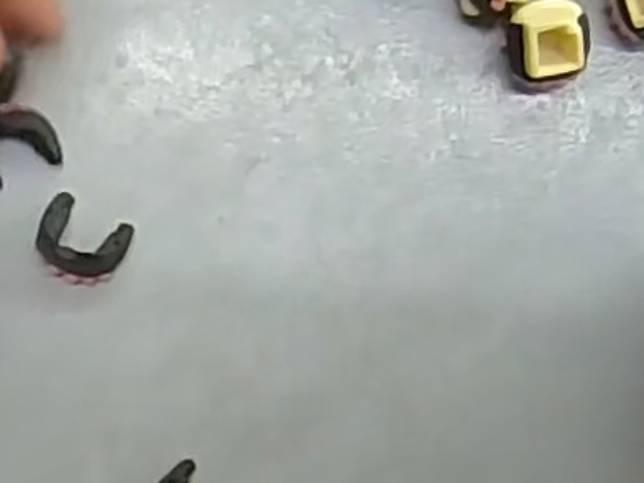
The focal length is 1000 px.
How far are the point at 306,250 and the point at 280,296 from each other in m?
0.010

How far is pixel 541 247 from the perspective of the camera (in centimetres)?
19.5

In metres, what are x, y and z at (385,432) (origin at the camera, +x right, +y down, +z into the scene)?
(0.012, 0.037, 0.193)

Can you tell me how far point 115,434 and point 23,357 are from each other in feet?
0.072

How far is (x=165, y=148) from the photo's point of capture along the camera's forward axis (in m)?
0.196

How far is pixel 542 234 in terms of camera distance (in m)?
0.195

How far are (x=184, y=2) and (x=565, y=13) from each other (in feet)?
0.237

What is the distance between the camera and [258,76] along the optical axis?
0.196 m

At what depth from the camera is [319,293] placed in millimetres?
195

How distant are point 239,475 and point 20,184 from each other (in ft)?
0.222

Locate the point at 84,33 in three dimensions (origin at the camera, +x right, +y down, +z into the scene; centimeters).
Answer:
(-4.3, -3.9, 19.5)

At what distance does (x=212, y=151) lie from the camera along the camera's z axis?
0.643 feet

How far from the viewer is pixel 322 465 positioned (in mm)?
193

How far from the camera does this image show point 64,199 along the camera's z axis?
0.639 ft

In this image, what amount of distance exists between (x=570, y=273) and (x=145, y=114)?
8.8cm

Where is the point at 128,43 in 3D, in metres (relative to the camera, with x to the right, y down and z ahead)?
(-0.035, -0.037, 0.196)

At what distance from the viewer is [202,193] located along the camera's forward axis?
0.643ft

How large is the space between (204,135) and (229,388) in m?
0.048
